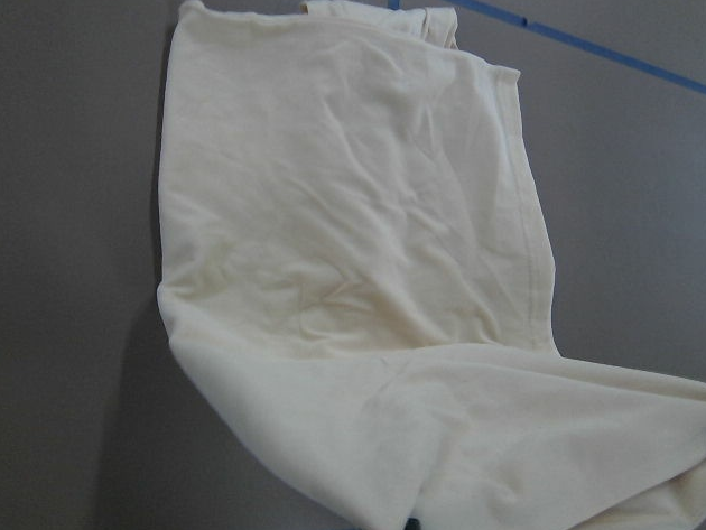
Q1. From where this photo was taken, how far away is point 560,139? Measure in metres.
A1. approximately 0.451 metres

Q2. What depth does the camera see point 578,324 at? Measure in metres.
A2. approximately 0.435 metres

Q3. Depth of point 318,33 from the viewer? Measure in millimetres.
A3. approximately 352 millimetres

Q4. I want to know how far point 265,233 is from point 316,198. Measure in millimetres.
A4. approximately 41 millimetres

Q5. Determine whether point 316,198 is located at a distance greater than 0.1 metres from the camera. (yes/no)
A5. yes

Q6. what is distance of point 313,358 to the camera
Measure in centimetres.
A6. approximately 32.7 centimetres

